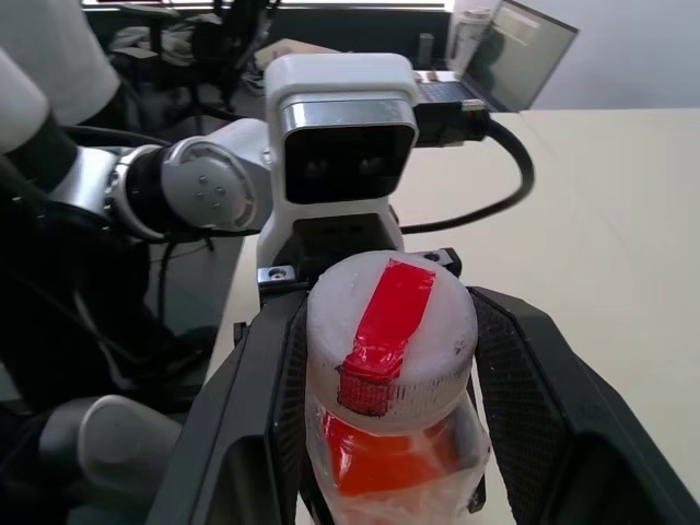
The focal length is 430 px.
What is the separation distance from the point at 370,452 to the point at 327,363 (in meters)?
0.03

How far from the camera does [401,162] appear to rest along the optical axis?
0.440 ft

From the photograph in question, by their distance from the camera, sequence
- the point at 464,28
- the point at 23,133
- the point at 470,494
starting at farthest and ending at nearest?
the point at 464,28 > the point at 23,133 > the point at 470,494

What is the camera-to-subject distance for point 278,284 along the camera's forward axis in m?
0.14

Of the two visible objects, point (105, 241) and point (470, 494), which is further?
point (105, 241)

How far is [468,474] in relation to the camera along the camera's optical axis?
4.07 inches

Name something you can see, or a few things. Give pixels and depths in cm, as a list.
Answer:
- pale cap [391, 319]: 8.6 cm

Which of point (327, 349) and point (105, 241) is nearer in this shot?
point (327, 349)

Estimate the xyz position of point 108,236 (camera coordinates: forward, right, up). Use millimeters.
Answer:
(300, -165, 18)

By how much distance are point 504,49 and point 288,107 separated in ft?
3.42

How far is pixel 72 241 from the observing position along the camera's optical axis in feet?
0.97

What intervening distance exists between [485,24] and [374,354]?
116.6 centimetres

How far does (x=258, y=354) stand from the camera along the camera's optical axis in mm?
75

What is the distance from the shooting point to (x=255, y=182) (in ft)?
0.82

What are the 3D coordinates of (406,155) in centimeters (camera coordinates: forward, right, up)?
(13.2, 1.9, 3.2)

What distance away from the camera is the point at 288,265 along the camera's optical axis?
0.521 ft

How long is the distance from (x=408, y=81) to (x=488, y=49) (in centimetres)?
106.2

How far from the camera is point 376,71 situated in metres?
0.12
